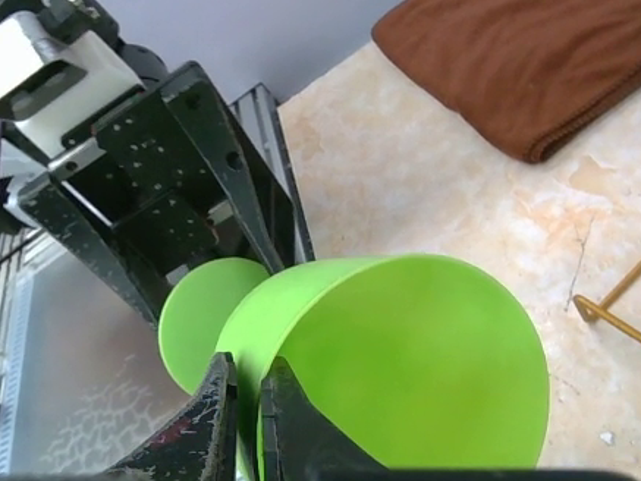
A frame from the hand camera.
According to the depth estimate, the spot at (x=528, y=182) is 19.4 inches from the camera.
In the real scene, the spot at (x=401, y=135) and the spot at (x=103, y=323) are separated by 16.9 inches, point to point.
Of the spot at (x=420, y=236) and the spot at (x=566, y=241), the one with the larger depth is the spot at (x=420, y=236).
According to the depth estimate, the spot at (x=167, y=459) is 3.0 inches from the camera.
